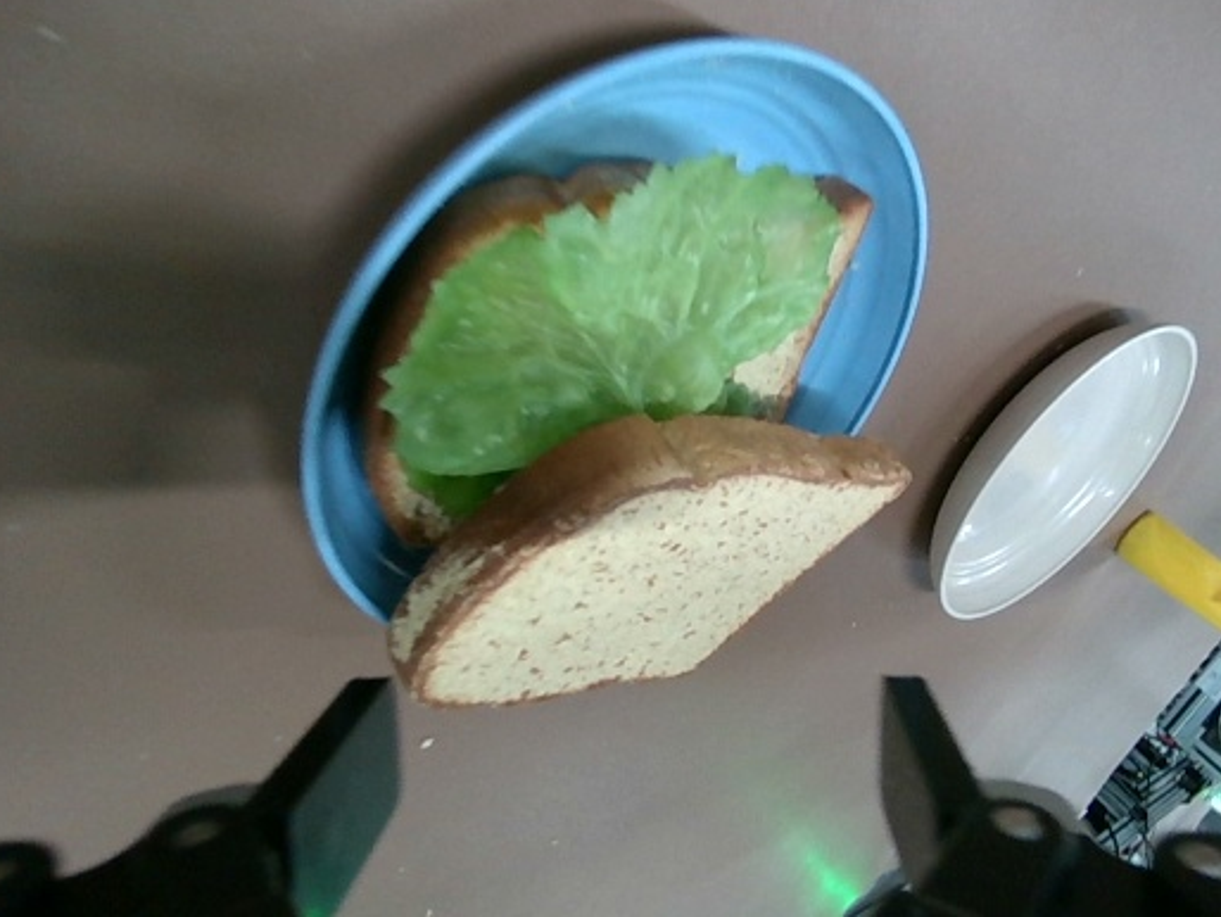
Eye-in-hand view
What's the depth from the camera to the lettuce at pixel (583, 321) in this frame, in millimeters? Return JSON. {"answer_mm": 204}
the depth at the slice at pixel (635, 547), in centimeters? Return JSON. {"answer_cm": 22.4}
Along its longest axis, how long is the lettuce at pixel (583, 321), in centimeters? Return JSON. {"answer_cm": 10.4}
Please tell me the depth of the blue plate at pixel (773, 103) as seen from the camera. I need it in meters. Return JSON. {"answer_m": 0.248}
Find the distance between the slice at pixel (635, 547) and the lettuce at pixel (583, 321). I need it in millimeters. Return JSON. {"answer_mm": 58}
